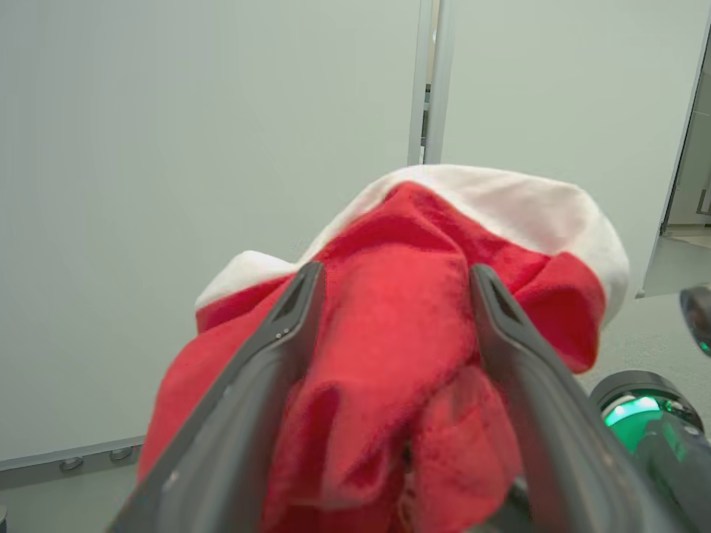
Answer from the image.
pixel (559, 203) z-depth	13 cm
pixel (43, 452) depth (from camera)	71 cm
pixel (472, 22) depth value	77 cm
